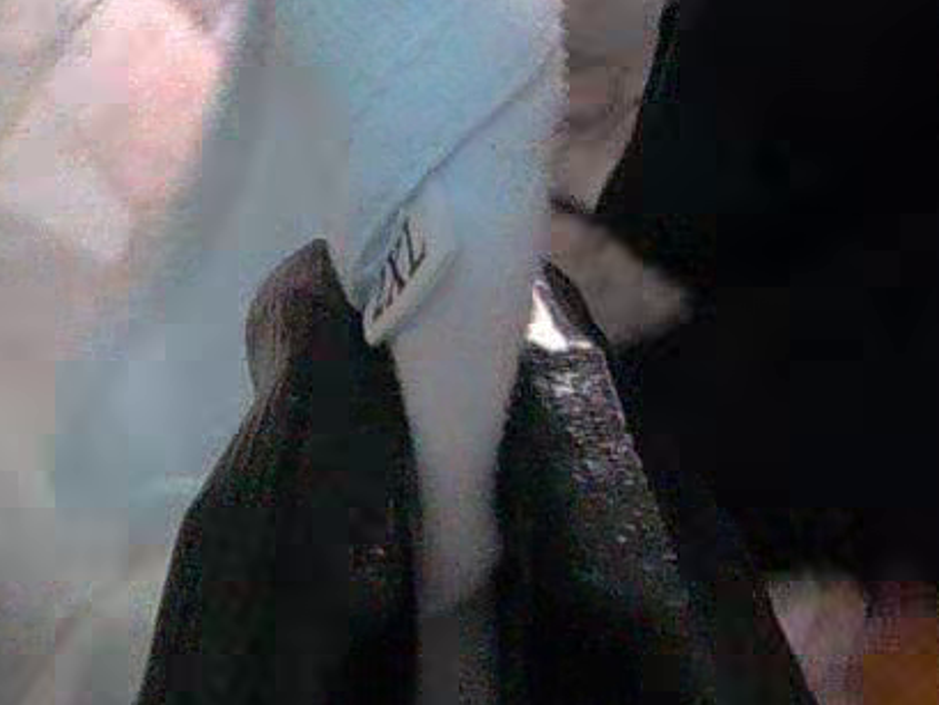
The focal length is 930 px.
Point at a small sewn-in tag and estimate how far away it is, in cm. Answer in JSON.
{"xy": [423, 237], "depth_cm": 6.3}
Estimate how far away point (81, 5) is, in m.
1.069
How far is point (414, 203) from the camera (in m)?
0.064
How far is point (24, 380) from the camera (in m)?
0.805
